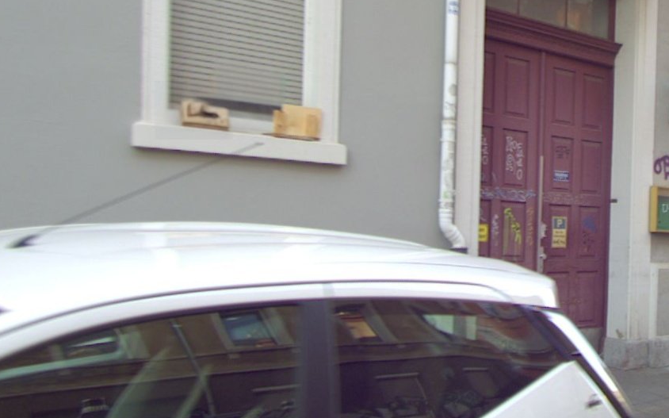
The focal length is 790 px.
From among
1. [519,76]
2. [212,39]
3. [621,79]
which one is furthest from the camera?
[621,79]

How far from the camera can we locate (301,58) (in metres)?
5.91

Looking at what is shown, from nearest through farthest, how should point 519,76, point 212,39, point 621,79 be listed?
point 212,39 < point 519,76 < point 621,79

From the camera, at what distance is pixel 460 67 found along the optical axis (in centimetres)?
640

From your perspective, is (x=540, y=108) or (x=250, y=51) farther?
(x=540, y=108)

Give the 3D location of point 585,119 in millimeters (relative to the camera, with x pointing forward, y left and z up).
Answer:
(7636, -2515, 872)

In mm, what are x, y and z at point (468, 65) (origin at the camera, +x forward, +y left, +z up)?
(6453, -1113, 1142)

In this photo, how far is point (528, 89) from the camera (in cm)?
725

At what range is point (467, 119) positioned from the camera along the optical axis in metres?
6.46

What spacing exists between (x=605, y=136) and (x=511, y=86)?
1.38m

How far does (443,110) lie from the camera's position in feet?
20.7

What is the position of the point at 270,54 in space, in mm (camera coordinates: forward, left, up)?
(5759, 423, 1045)

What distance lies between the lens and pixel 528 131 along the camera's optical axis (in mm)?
7224

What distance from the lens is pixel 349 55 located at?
5928 millimetres

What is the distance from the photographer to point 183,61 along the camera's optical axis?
17.9ft

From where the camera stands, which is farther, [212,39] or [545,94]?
[545,94]

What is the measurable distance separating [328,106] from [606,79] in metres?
3.49

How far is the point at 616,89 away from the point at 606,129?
403 millimetres

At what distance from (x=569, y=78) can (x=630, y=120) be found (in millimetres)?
774

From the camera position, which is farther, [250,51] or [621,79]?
[621,79]

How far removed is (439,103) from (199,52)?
6.23 ft

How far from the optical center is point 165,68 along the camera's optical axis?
17.3 feet

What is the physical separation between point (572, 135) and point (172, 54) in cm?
400
